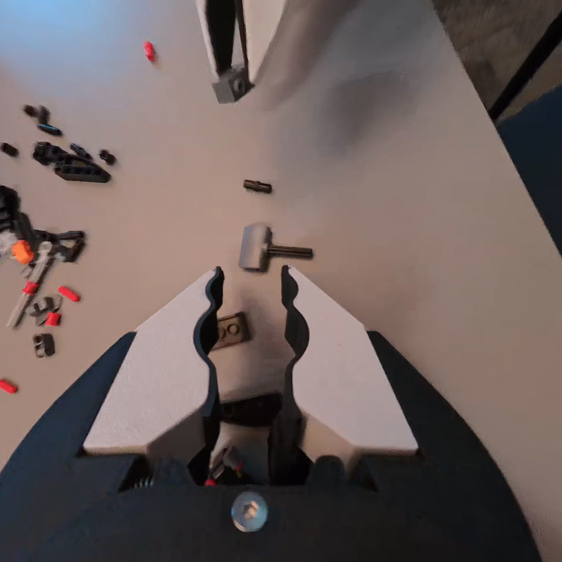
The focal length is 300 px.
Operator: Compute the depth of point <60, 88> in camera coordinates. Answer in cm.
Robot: 21.5 centimetres, roughly.
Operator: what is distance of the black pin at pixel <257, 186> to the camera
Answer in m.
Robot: About 0.174 metres from the camera.
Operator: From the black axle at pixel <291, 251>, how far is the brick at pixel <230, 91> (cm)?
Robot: Straight line: 7.6 centimetres.
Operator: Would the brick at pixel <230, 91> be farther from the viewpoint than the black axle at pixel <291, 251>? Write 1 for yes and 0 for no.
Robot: 0
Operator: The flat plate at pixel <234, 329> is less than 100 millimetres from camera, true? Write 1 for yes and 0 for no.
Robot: 0
